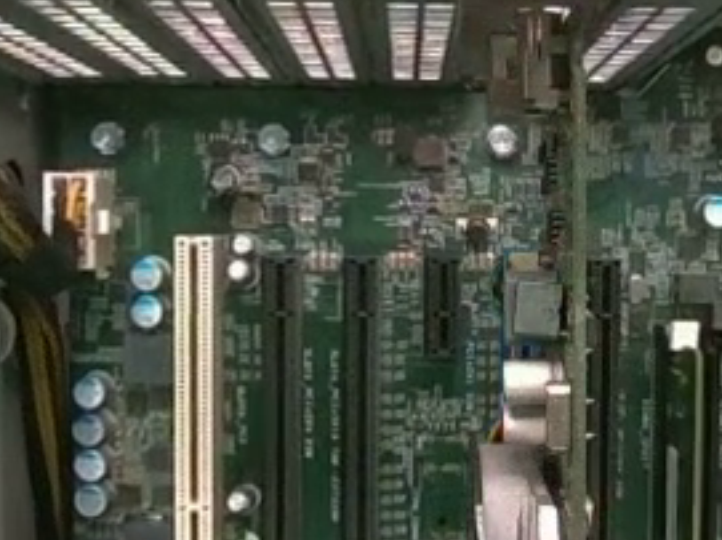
[request] Tell me the distance between the camera and the point at (251, 429). Tell me briefly.
[reply] Around 27.2 cm.
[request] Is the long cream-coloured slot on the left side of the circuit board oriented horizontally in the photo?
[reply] No, it is vertical.
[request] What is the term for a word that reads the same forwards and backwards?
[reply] Such a word is called a palindrome.
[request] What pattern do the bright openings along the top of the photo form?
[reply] Rows of slatted, grid-like openings
[request] Given 70 cm, is the point at (339, 485) nearer the camera than that?
[reply] yep
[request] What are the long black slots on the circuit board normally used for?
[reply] They are normally used to connect expansion cards to a computer.
